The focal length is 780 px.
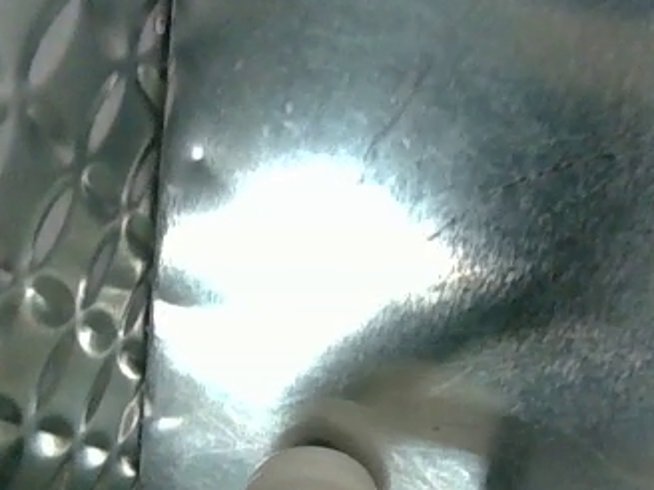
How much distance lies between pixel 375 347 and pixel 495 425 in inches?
0.68

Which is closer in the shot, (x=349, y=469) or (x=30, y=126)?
(x=30, y=126)

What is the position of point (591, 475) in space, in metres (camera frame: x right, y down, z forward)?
(0.032, 0.028, 0.091)

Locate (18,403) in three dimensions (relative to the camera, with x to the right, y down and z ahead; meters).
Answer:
(-0.031, 0.016, 0.080)

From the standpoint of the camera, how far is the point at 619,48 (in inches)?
2.88

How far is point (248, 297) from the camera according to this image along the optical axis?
9.6cm

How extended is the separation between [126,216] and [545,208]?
4.7 centimetres

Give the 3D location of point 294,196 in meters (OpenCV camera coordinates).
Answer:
(-0.004, -0.005, 0.089)

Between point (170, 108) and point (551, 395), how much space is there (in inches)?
2.16

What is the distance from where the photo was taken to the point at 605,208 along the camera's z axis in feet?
0.259

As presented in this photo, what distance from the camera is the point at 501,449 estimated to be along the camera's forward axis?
0.306 feet

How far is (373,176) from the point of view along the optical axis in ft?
0.280

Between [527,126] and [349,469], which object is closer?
[527,126]

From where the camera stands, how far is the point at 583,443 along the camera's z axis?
0.294 ft

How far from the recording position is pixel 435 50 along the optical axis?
0.079m

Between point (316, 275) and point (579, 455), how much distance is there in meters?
0.038

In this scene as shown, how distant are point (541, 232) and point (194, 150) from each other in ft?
0.132

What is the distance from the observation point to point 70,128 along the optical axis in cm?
7.5

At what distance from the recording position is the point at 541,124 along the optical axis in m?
0.078

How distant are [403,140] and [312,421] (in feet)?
0.130
